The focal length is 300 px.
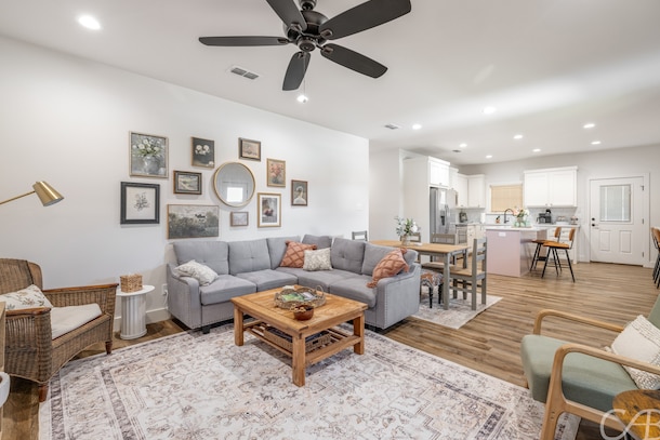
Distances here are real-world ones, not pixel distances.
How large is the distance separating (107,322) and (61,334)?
42cm

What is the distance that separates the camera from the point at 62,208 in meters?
2.99

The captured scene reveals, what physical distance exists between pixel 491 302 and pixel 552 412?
2.89 metres

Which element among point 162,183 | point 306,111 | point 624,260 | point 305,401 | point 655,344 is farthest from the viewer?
point 624,260

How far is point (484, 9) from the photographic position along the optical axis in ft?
7.53

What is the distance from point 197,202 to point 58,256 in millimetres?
1469

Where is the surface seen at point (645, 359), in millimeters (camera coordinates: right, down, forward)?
(1597, 708, 1539)

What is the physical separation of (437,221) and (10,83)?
284 inches

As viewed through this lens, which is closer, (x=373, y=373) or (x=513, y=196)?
(x=373, y=373)

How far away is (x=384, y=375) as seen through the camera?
7.77ft

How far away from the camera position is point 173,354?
2723 millimetres

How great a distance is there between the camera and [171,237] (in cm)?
369

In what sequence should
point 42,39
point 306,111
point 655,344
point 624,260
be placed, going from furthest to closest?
point 624,260, point 306,111, point 42,39, point 655,344

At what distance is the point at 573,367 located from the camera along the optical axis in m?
1.70

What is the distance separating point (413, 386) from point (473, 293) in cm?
210

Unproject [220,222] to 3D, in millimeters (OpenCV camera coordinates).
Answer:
(-1505, 31, 4142)

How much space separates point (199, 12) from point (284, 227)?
10.1 feet

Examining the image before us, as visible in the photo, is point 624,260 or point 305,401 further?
point 624,260

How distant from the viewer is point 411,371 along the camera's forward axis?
243cm

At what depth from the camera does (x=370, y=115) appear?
4.80 meters

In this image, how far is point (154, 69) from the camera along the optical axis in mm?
3323

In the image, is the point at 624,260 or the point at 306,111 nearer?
the point at 306,111

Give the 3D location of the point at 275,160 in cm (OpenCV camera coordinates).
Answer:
(-86, -93, 475)
